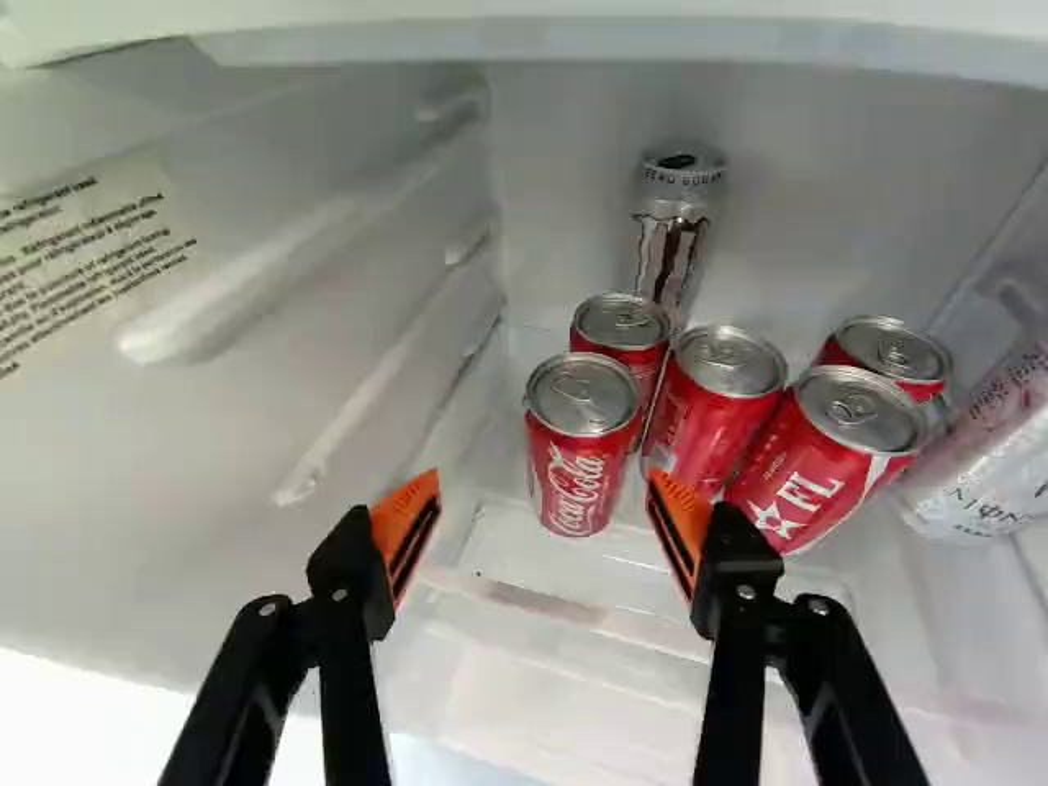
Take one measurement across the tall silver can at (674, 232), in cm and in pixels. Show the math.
Physical size ≈ 4.7 cm
Edges: (636, 225), (707, 238)
Size in the image = √((707 - 636)² + (238 - 225)²) = 72 px
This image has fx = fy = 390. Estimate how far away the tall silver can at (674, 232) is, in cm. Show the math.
Distance = focal length · physical size / size in the image = 390 · 4.7 / 72 = 25.5 cm
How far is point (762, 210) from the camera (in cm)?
29.2
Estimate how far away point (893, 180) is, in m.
0.260
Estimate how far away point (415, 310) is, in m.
0.250
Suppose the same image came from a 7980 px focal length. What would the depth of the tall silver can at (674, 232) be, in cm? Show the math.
Distance = focal length · physical size / size in the image = 7980 · 4.7 / 72 = 520.9 cm
